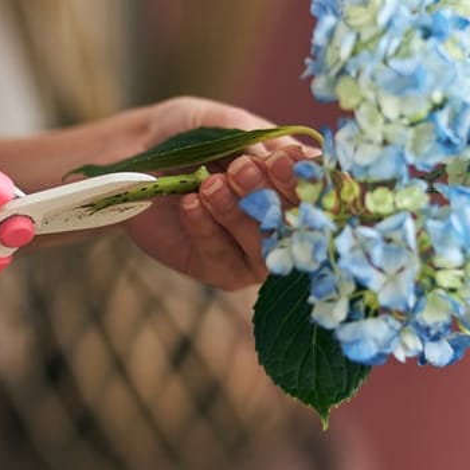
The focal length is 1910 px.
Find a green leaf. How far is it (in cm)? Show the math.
Pixel: (192, 149)
Endpoints: (65, 173), (314, 132)
Size in the image = √((314 - 65)² + (173 - 132)²) = 252 px
Real size ≈ 10.1 cm
Depth = focal length · real size / size in the image = 1910 · 10.1 / 252 = 76.6 cm
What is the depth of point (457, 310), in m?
0.655
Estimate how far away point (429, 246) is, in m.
0.649
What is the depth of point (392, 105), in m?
0.631
